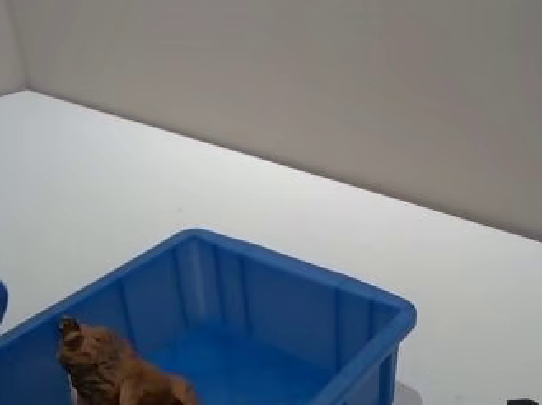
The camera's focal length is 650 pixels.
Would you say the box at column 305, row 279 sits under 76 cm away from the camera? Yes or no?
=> yes
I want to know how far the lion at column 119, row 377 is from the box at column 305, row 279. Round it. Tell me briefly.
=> 13 cm or so.
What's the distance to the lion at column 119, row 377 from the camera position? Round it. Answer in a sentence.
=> I'd say 32 cm.
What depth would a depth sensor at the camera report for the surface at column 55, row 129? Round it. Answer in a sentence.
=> It's about 83 cm away.
